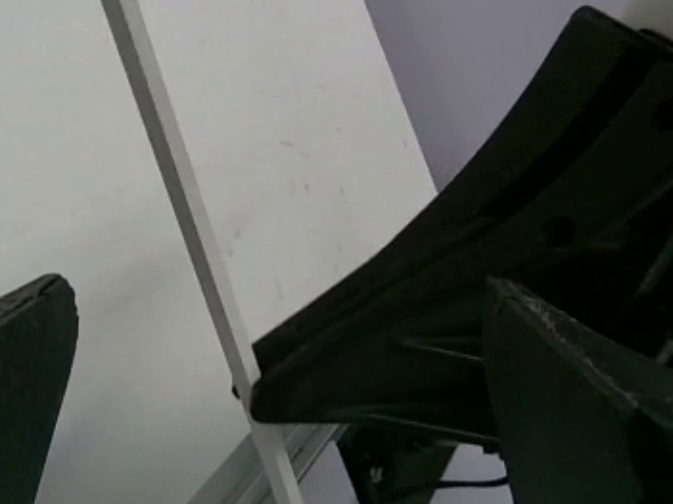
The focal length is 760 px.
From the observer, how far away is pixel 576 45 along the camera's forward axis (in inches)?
7.30

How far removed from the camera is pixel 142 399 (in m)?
0.394

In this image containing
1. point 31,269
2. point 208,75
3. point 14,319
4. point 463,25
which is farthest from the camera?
point 463,25

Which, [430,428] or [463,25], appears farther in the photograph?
[463,25]

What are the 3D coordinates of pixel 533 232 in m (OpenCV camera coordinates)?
(0.045, -0.005, 0.174)

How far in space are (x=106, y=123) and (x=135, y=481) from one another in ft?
0.626

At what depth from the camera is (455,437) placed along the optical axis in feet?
0.648

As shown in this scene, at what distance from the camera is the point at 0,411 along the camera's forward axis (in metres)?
0.114

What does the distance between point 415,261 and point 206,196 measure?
1.003 ft

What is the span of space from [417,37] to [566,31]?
24.42 inches

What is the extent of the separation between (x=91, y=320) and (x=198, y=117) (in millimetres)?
163

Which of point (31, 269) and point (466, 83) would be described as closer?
point (31, 269)

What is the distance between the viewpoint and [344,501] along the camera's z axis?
52.4 centimetres

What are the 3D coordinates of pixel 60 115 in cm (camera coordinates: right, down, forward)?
(-14.4, -7.1, 38.3)

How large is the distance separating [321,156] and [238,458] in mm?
253

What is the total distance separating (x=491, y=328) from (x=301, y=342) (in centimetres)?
5.3

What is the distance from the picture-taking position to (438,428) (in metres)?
0.195

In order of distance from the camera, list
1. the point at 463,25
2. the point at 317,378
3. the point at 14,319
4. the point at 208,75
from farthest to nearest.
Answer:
the point at 463,25, the point at 208,75, the point at 317,378, the point at 14,319

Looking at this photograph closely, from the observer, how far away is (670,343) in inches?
7.17

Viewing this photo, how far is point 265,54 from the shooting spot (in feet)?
1.834

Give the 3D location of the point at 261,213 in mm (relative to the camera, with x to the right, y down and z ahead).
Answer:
(-52, -27, 516)

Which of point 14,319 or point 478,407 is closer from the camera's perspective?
point 14,319

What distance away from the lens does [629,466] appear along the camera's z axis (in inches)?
3.28
